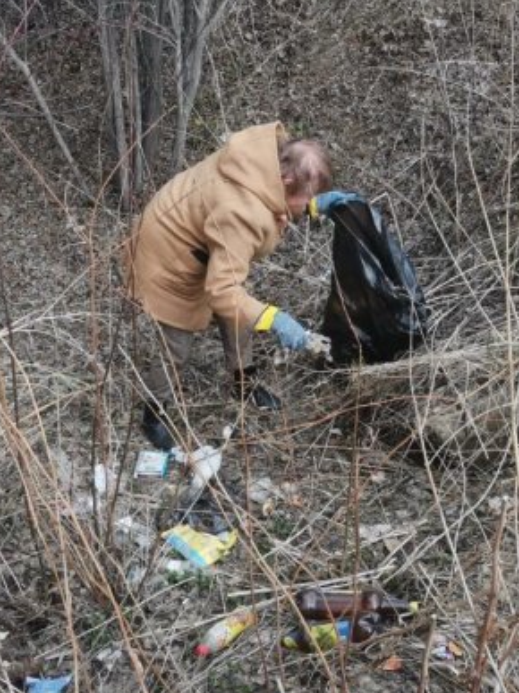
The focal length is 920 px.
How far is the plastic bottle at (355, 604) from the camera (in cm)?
256.4
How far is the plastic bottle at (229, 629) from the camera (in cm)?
256.1
